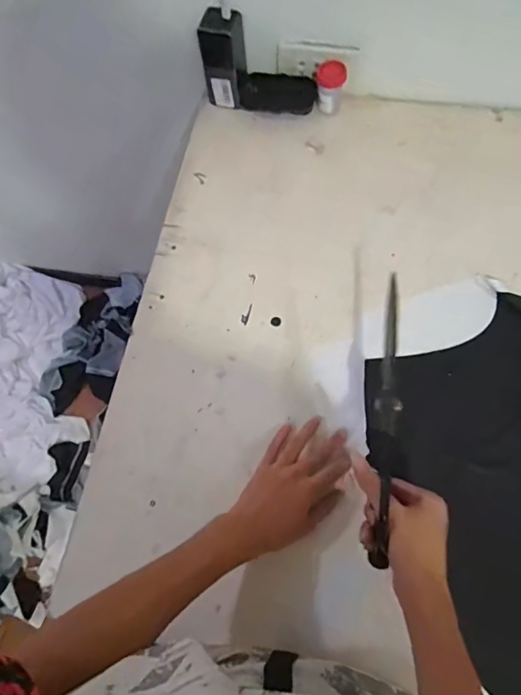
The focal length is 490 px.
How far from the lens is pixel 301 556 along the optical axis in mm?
549

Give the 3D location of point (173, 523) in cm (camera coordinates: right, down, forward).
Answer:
(-10.0, 20.2, 56.0)

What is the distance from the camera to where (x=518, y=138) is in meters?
0.757

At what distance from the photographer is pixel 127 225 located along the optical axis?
1.636 meters

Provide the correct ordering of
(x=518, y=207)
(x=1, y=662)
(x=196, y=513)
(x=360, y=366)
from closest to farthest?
1. (x=1, y=662)
2. (x=196, y=513)
3. (x=360, y=366)
4. (x=518, y=207)

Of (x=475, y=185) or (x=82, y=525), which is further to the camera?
(x=475, y=185)

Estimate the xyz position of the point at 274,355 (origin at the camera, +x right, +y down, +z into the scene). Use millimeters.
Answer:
(18, 11, 631)

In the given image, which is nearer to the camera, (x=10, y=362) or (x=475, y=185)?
(x=475, y=185)

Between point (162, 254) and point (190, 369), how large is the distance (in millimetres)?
185

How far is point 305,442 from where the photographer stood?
57.5 centimetres

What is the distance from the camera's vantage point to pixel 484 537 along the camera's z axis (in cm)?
53.3

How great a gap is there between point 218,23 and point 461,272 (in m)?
0.504

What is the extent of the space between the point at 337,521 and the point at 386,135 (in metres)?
0.579

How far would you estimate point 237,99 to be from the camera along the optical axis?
78.9 centimetres

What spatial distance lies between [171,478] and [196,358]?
15.6 cm

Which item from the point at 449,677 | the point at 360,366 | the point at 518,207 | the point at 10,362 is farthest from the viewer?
the point at 10,362

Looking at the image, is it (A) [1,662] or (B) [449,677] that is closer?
(A) [1,662]

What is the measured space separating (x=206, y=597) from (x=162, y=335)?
32.1 centimetres

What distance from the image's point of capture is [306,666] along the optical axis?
44.4 centimetres

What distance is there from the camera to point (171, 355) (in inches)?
25.28

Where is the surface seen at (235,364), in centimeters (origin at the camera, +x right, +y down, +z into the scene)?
(-3.2, 2.1, 63.3)

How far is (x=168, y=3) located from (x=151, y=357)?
112.3 centimetres

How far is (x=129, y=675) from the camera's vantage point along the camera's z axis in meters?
0.341
